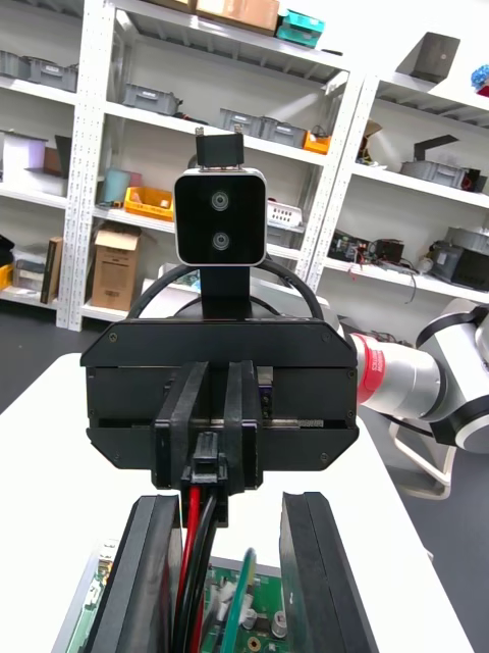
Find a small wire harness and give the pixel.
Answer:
[192,547]

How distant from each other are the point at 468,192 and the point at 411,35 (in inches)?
35.83

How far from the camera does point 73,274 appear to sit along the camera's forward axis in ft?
7.778

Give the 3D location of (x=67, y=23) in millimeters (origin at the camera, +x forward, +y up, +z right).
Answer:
(2123, 1619, -931)

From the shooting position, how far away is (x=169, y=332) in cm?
16.2

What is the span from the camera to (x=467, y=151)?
2.484 meters

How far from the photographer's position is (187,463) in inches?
3.97

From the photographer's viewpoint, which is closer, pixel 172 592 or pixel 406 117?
pixel 172 592

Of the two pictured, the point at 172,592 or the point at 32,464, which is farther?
the point at 32,464

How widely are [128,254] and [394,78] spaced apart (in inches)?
68.69

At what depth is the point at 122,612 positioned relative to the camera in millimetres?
66

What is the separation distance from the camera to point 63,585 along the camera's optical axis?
1.468ft

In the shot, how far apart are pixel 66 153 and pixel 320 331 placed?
249.5 cm

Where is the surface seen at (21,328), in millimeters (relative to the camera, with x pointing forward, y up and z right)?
(2372, -18, -1308)

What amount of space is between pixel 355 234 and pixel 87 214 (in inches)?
68.07

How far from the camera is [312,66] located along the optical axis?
7.014 ft

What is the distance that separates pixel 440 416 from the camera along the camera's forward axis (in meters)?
0.336

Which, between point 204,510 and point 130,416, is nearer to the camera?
point 204,510
